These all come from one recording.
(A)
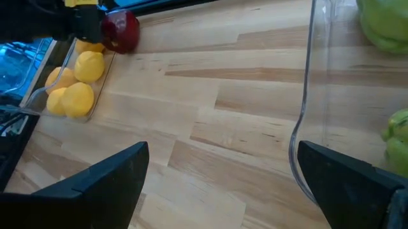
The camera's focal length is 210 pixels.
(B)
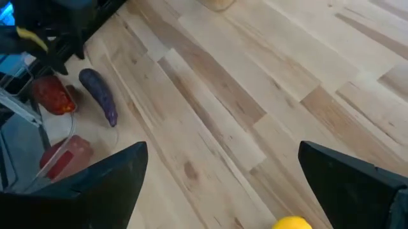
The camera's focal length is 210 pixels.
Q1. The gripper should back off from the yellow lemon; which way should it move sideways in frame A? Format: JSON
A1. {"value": "right"}

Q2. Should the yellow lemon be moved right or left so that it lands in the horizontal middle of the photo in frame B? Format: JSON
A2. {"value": "left"}

